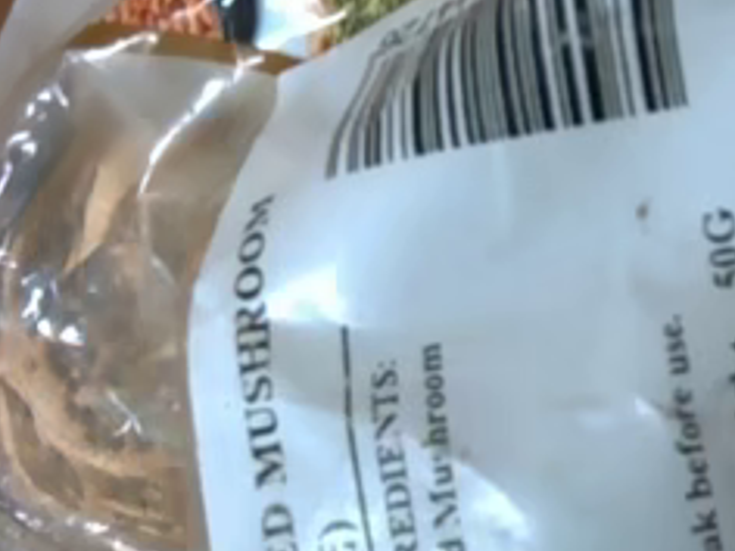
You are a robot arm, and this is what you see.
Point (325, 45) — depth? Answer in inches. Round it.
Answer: Close to 5 inches.
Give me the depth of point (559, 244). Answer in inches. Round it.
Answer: 3 inches, roughly.
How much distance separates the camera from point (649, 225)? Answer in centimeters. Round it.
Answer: 8 centimeters from the camera.
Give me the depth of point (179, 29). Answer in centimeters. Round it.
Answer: I'd say 13 centimeters.
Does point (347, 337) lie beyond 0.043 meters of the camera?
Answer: yes
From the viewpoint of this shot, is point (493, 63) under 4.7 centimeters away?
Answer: no
